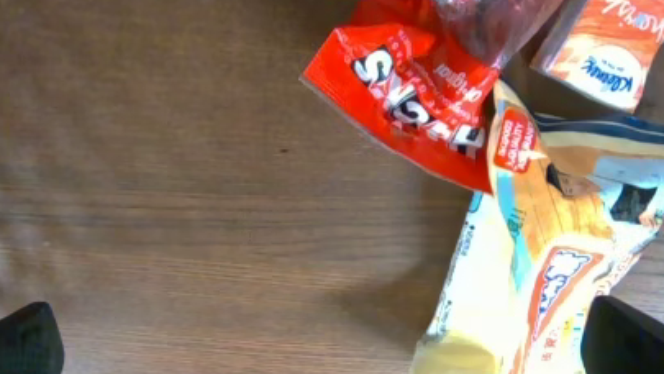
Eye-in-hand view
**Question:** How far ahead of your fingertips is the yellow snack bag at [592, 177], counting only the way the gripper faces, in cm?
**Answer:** 13.7 centimeters

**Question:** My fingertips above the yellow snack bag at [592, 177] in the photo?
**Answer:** no

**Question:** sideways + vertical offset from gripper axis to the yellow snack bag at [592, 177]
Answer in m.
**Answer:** right: 0.121 meters, down: 0.048 meters

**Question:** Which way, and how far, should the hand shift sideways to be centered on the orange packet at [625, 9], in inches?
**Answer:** right: 5.7 inches

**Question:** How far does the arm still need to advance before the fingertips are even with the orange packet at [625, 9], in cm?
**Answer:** 18.7 centimeters

